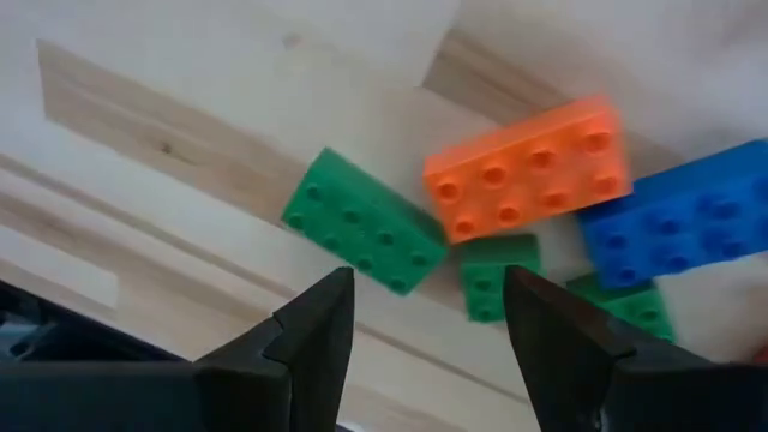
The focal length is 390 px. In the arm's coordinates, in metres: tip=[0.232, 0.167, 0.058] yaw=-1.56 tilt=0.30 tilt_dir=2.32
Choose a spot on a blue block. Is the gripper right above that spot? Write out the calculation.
Blue block: pixel (689, 222)
Spot straight below the gripper: (442, 211)
Gap right in the image: about 0.081 m
Gap up in the image: about 0.005 m (as if seen from straight overhead; perspective puts the point's pixel below the landing spot)
Image right, in the arm's axes = (cos(yaw), sin(yaw)) = (cos(-1.56), sin(-1.56)) = (0.011, -1.000)
Image up, in the arm's axes = (-sin(yaw), cos(yaw)) = (1.000, 0.011)
Move = gap right * image right + gap up * image up = 0.081 * (0.011, -1.000) + 0.005 * (1.000, 0.011) = (0.006, -0.081) m
Target = tip + move = (0.232, 0.167) + (0.006, -0.081) = (0.238, 0.086) m
Distance to move = sqrt(0.006^2 + (-0.081)^2) = 0.081 m
Lined up (within 0.02 m)? 0.081 >= 0.02, so no
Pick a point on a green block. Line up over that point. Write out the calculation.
Green block: pixel (345, 210)
Spot straight below the gripper: (442, 211)
Gap right in the image: about -0.039 m
Gap up in the image: about -0.006 m
Image right, in the arm's axes = (cos(yaw), sin(yaw)) = (cos(-1.56), sin(-1.56)) = (0.011, -1.000)
Image up, in the arm's axes = (-sin(yaw), cos(yaw)) = (1.000, 0.011)
Move = gap right * image right + gap up * image up = -0.039 * (0.011, -1.000) + (-0.006) * (1.000, 0.011) = (-0.006, 0.039) m
Target = tip + move = (0.232, 0.167) + (-0.006, 0.039) = (0.226, 0.206) m
Distance to move = sqrt((-0.006)^2 + 0.039^2) = 0.039 m
Lined up before moving (within 0.02 m)? 0.039 >= 0.02, so no
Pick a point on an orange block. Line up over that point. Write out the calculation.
Orange block: pixel (543, 168)
Spot straight below the gripper: (442, 211)
Gap right in the image: about 0.031 m
Gap up in the image: about 0.020 m
Image right, in the arm's axes = (cos(yaw), sin(yaw)) = (cos(-1.56), sin(-1.56)) = (0.011, -1.000)
Image up, in the arm's axes = (-sin(yaw), cos(yaw)) = (1.000, 0.011)
Move = gap right * image right + gap up * image up = 0.031 * (0.011, -1.000) + 0.020 * (1.000, 0.011) = (0.020, -0.031) m
Target = tip + move = (0.232, 0.167) + (0.020, -0.031) = (0.252, 0.136) m
Distance to move = sqrt(0.020^2 + (-0.031)^2) = 0.037 m
Lined up before moving (within 0.02 m)? 0.037 >= 0.02, so no
